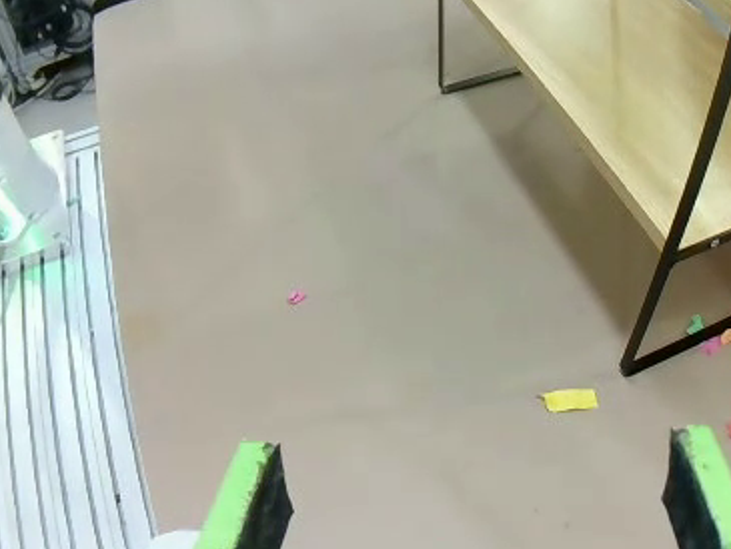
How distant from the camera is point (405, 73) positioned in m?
0.83

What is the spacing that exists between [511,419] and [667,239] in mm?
203

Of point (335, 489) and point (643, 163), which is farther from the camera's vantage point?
point (335, 489)

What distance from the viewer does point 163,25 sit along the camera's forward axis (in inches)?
37.17

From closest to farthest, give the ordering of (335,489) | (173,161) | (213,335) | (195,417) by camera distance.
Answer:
(335,489) < (195,417) < (213,335) < (173,161)

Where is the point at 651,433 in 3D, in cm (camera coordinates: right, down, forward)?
(22.6, 13.0, 53.7)

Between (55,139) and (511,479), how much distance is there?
844 millimetres

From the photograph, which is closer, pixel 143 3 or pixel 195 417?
pixel 195 417

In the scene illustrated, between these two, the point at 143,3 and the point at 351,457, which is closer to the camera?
the point at 351,457

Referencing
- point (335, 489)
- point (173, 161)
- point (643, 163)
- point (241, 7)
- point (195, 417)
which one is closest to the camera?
point (643, 163)

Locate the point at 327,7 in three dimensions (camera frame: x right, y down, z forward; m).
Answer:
(-0.056, -0.360, 0.930)

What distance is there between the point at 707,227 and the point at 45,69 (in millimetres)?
2416

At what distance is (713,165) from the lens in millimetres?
485

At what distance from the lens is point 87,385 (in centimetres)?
77.8

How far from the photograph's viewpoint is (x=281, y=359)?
0.61m

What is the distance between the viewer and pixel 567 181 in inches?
27.84

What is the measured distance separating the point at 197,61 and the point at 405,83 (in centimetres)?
27.5

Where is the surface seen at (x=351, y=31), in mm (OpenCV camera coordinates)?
(-21, -311, 890)

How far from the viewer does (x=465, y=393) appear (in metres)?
0.58

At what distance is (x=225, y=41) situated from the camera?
90.3cm

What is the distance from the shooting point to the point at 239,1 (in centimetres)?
95.9

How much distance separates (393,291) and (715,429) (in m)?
0.30

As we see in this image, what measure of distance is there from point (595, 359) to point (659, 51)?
0.904 ft
